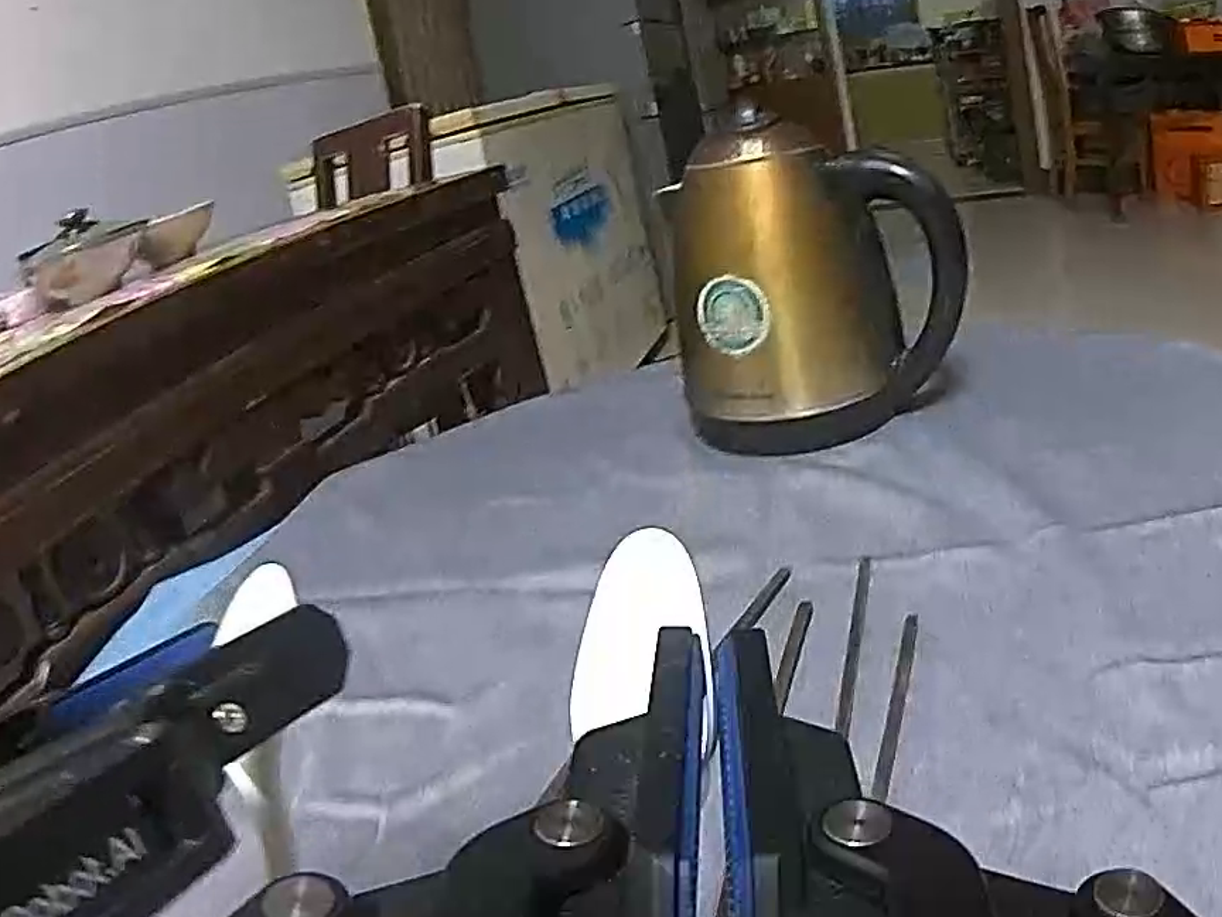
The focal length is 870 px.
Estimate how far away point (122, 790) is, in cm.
7.7
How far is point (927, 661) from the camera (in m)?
0.36
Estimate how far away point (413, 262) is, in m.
0.88
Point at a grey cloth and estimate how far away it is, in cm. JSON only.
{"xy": [1215, 643], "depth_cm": 32.5}
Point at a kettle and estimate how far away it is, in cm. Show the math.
Pixel: (791, 337)
Edge pixels: (806, 132), (837, 443)
Size in the image = √((837 - 806)² + (443 - 132)²) = 313 px
True size ≈ 21.1 cm
Distance = focal length × true size / size in the image = 870 × 21.1 / 313 = 58.6 cm
